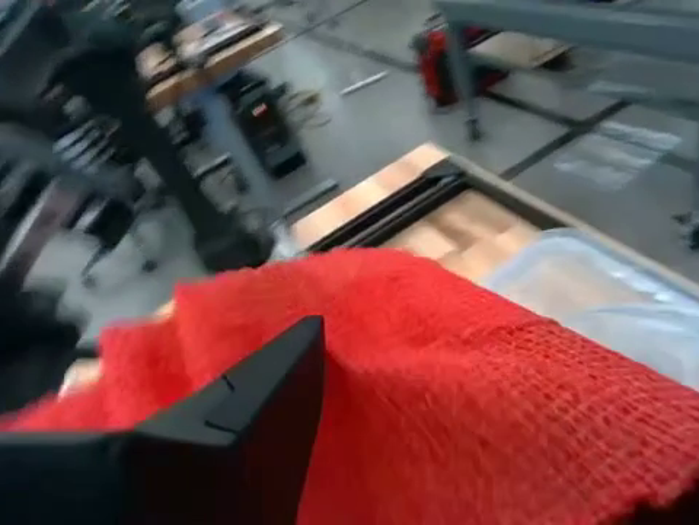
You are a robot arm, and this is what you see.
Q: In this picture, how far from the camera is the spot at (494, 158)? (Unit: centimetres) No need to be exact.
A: 204
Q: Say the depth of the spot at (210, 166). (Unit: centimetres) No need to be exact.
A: 312
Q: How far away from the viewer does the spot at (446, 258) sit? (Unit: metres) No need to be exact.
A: 0.66
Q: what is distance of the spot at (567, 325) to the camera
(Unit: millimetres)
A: 342
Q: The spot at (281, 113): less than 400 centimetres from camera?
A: yes
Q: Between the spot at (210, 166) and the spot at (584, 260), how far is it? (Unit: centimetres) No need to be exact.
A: 302
